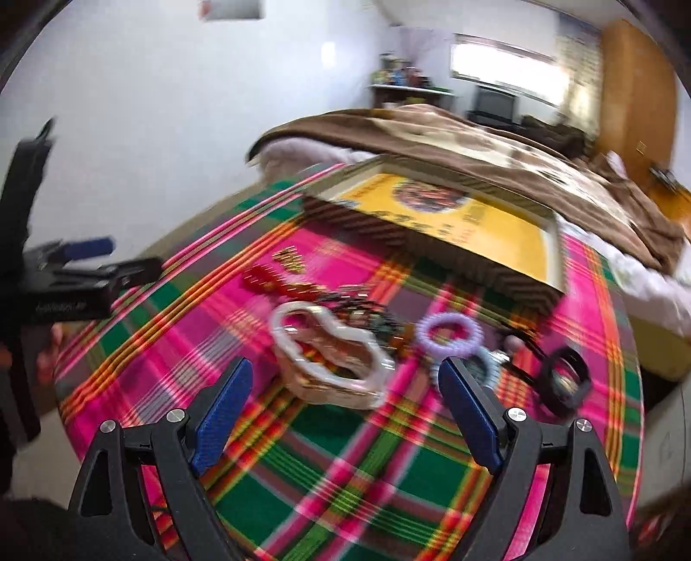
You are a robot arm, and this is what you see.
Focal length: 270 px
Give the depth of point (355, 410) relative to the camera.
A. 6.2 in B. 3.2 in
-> A. 6.2 in
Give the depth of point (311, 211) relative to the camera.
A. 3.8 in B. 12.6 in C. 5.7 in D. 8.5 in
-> B. 12.6 in
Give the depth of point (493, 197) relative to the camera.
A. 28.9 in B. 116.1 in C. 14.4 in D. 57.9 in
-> C. 14.4 in
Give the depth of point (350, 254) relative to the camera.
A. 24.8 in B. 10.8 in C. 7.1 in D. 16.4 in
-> B. 10.8 in
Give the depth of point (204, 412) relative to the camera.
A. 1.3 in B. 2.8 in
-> B. 2.8 in
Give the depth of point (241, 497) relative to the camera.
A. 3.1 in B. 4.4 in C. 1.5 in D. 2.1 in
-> B. 4.4 in
